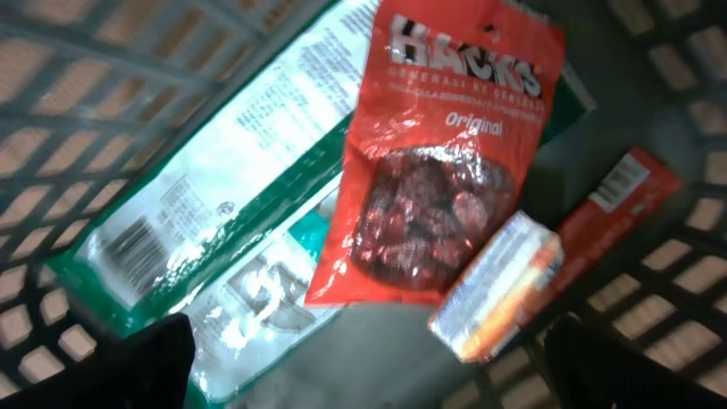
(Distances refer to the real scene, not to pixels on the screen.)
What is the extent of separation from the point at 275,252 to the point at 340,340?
0.079m

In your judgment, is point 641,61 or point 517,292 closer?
point 517,292

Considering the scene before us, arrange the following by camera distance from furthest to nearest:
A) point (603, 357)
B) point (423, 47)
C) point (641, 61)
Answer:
point (641, 61), point (423, 47), point (603, 357)

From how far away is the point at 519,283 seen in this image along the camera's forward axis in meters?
0.171

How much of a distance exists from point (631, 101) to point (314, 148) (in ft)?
0.569

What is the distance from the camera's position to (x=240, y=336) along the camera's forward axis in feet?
0.701

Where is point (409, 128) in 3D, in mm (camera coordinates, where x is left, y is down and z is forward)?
(-19, -34, 166)

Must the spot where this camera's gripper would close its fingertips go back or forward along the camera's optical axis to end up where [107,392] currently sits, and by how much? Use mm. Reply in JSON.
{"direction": "back", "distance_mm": 28}

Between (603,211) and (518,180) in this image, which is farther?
(603,211)

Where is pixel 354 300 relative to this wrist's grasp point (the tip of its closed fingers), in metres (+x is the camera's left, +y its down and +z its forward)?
(0.005, 0.015, 0.092)

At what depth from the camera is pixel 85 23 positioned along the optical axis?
11.4 centimetres

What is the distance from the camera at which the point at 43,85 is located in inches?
4.81

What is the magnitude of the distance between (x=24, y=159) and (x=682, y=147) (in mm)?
313

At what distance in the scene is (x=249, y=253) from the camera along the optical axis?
0.204 meters

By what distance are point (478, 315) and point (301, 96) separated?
140 millimetres

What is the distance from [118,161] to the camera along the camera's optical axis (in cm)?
18.7

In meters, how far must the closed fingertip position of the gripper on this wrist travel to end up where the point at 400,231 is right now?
0.088

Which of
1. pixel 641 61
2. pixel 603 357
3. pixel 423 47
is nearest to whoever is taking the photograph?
pixel 603 357

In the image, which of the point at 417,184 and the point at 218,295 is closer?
the point at 417,184

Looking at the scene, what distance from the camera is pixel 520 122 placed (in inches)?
6.89

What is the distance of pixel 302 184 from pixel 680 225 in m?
0.204

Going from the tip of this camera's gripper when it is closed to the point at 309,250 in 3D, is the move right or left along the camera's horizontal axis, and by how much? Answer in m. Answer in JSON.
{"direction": "left", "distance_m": 0.030}

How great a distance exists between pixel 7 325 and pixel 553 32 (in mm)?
335

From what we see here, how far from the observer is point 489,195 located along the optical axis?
0.178 metres

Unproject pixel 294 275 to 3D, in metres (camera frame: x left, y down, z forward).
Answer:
(0.040, 0.039, 0.204)

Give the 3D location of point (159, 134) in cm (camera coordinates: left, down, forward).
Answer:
(10.9, -3.7, 19.3)

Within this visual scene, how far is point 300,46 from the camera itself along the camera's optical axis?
0.187 metres
